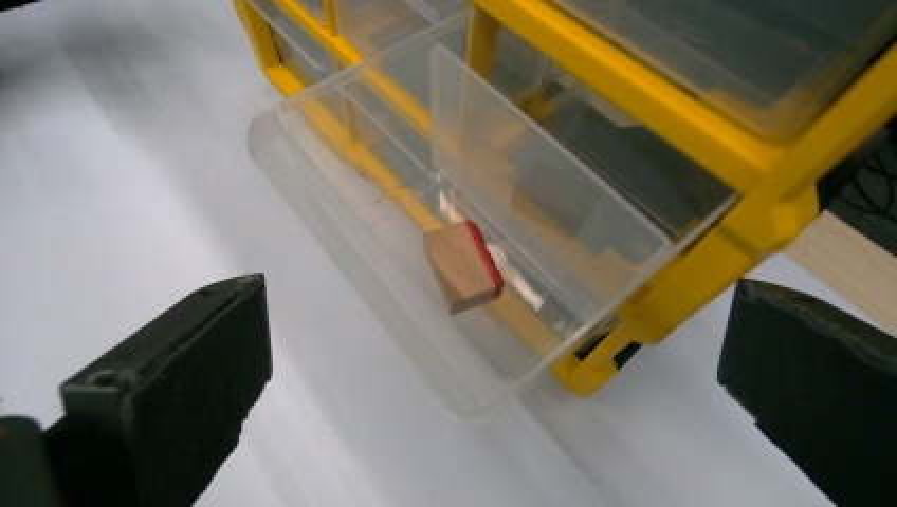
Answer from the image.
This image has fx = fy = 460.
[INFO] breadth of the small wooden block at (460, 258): 25 millimetres
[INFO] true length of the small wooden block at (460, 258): 36 millimetres
